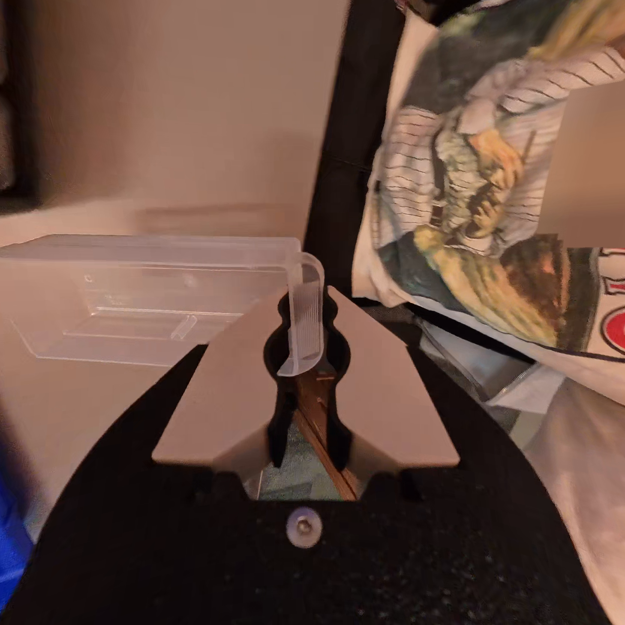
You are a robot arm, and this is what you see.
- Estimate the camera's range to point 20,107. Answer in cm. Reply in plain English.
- 21.2 centimetres or so.
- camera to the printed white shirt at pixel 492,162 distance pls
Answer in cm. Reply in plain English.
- About 30.3 centimetres.
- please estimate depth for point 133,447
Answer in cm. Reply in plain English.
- That's 6.4 centimetres.
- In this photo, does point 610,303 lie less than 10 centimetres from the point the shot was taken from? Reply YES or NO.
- NO
